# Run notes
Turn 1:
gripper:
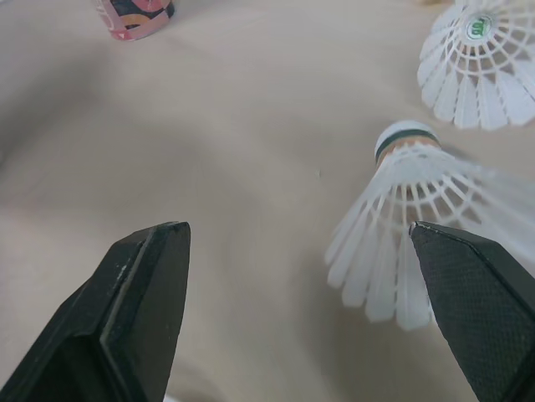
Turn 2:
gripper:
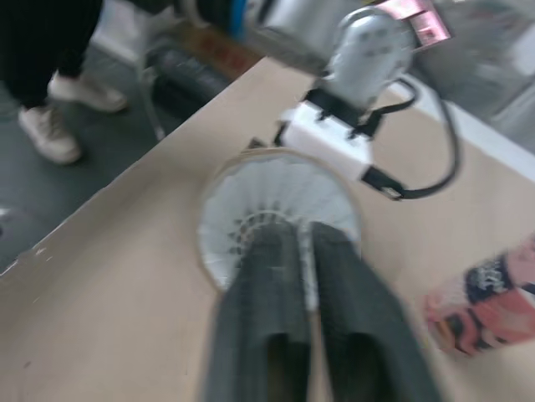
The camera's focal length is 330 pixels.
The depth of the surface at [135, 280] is 232 millimeters.
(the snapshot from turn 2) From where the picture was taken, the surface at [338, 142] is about 187 millimeters away.
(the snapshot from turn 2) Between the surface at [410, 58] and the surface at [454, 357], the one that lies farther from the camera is the surface at [454, 357].
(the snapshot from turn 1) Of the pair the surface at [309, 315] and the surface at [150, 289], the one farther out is the surface at [309, 315].
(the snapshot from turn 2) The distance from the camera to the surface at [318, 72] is 247 millimeters.
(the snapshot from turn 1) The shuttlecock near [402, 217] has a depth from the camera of 130 millimeters.
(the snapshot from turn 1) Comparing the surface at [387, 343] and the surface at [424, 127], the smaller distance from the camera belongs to the surface at [387, 343].
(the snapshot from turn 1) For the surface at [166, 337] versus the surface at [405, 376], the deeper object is the surface at [405, 376].
